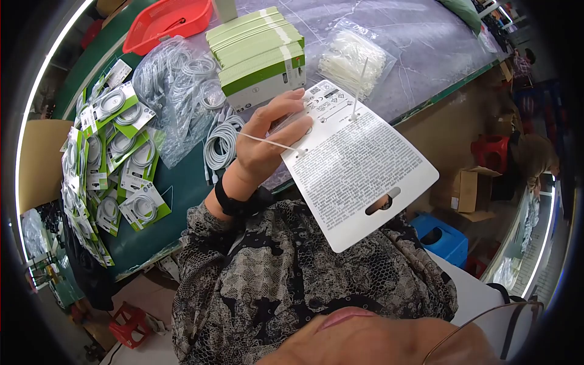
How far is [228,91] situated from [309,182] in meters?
0.288

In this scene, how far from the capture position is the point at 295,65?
0.343 metres

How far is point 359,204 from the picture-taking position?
13.1 cm

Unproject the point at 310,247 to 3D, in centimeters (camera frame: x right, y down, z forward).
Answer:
(2.8, 10.1, 25.7)

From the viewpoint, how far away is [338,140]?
164mm

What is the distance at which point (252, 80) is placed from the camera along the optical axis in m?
0.336

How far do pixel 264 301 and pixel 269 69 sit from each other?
1.270ft

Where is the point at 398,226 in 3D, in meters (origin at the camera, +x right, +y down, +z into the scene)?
(0.218, 0.098, 0.326)

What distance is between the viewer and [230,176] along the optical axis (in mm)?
273

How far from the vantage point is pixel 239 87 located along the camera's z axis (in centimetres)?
34.1

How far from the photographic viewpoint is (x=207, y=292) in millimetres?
200

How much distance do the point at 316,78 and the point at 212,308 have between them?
49.8cm

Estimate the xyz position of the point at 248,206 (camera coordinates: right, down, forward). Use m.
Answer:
(-0.091, 0.060, 0.388)

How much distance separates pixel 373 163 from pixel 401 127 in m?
1.677

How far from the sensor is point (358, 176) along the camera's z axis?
0.141 metres

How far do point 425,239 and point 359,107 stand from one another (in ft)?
3.871

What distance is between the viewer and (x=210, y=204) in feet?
0.969

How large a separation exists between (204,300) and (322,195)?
20.5 cm
